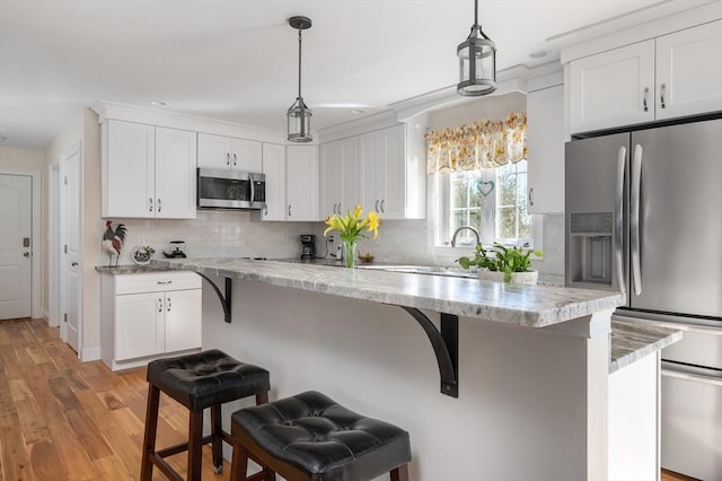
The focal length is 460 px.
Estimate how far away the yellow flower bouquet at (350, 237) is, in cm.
211.3
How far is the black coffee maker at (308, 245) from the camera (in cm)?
570.3
